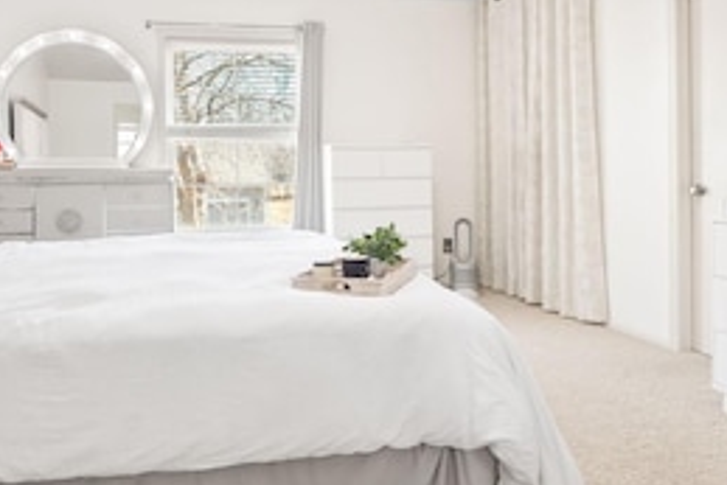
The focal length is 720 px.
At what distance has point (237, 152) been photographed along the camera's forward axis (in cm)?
552

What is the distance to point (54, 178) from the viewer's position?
4.35 m

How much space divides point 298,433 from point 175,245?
141cm

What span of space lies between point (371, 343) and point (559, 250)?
3317mm

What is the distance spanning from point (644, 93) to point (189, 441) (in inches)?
134

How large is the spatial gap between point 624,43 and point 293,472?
11.2ft

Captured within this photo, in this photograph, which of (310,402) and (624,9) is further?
(624,9)

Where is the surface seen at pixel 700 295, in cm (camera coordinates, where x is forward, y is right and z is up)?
(405, 175, -25)

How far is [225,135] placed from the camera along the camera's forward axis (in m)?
5.43

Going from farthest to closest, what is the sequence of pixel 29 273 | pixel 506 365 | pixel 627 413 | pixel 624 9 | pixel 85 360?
1. pixel 624 9
2. pixel 627 413
3. pixel 29 273
4. pixel 506 365
5. pixel 85 360

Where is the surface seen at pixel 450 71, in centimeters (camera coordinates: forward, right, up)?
(588, 69, 143)

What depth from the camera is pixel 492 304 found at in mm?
5328

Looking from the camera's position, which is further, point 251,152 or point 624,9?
point 251,152

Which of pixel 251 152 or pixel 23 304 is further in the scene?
pixel 251 152

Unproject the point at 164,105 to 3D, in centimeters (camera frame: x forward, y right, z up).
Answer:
(518, -149, 104)

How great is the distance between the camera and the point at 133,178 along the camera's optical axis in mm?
4558

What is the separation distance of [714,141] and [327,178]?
102 inches

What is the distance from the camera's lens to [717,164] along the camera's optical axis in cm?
379

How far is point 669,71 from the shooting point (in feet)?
12.7

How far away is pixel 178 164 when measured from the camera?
5.38m

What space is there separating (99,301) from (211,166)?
373cm

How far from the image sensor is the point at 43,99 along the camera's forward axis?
4907mm

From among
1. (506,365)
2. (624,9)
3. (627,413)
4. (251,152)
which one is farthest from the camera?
(251,152)
